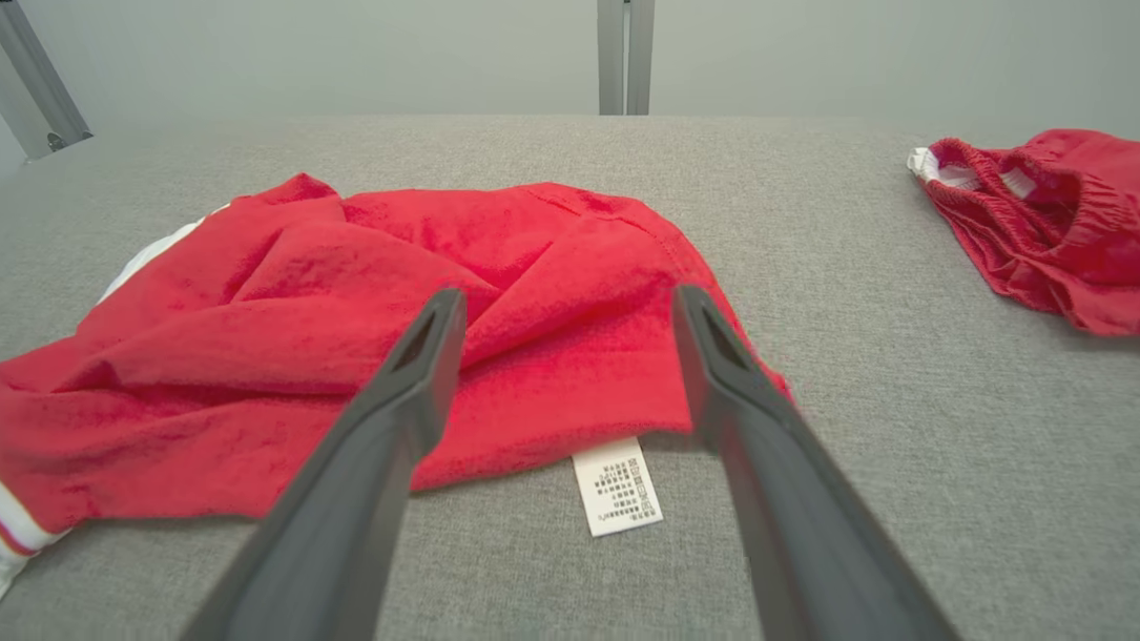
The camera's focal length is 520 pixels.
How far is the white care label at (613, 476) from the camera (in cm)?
17.9
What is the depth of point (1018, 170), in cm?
27.6
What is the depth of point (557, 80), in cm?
77.0
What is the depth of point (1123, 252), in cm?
21.7
